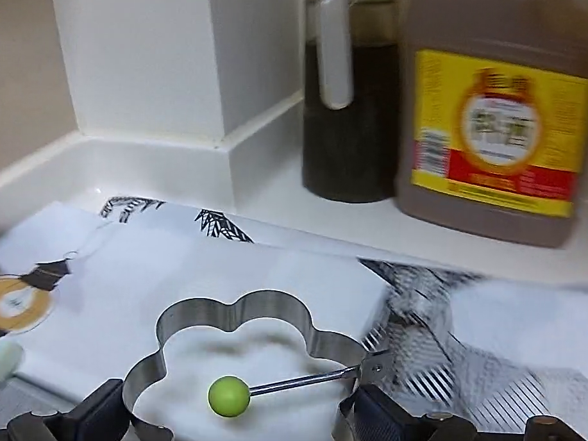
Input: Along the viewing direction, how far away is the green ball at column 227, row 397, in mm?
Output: Roughly 138 mm.
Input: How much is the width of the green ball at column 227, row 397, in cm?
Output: Roughly 1.3 cm.
